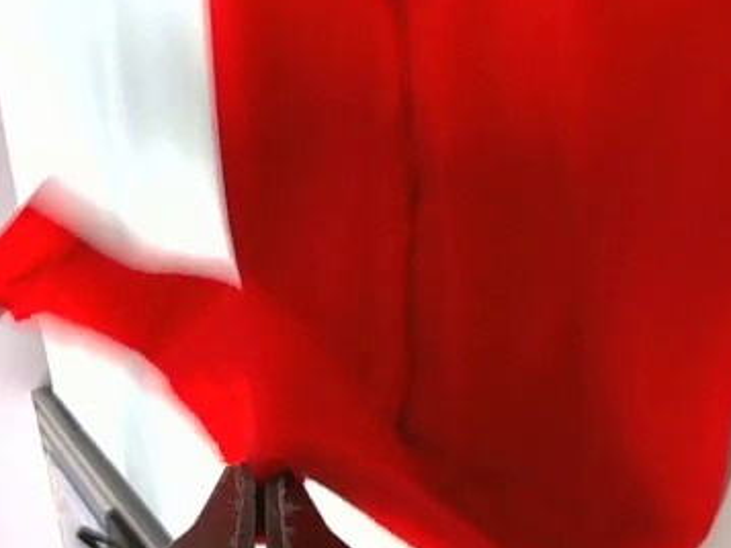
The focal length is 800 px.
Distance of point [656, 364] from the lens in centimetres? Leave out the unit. 21.6
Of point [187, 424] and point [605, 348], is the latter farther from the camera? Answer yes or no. no
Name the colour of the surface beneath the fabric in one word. White
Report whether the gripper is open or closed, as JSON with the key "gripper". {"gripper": "closed"}
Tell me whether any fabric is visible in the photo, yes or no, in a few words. Yes, fabric is visible.
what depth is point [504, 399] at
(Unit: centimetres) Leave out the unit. 25.8
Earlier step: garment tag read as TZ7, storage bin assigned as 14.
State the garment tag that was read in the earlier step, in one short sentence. The garment tag was read as TZ7.
